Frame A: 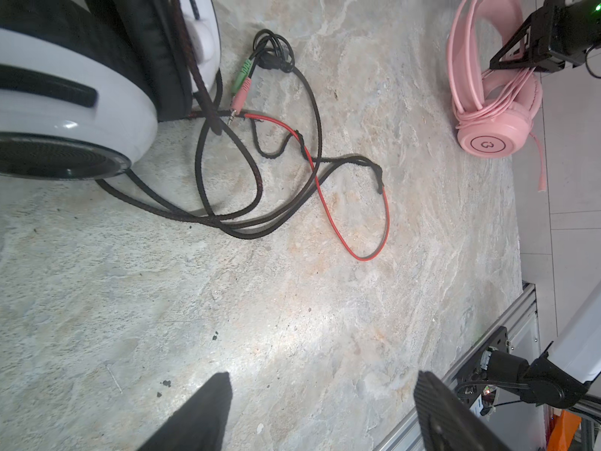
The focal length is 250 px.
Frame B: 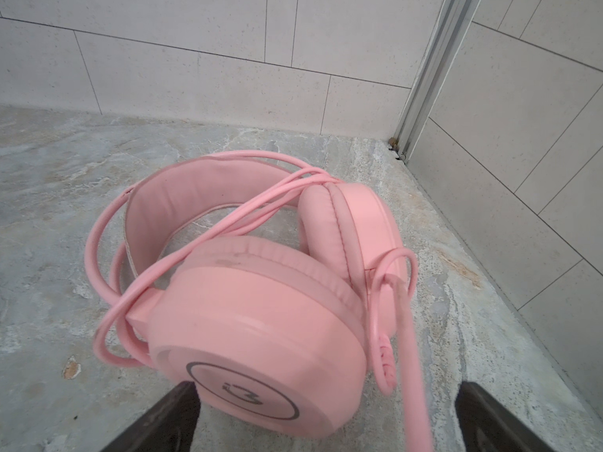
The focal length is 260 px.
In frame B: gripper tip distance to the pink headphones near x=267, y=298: 3.8 centimetres
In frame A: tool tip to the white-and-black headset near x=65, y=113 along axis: 5.8 centimetres
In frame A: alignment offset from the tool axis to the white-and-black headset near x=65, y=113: left 10.7 centimetres / up 8.5 centimetres
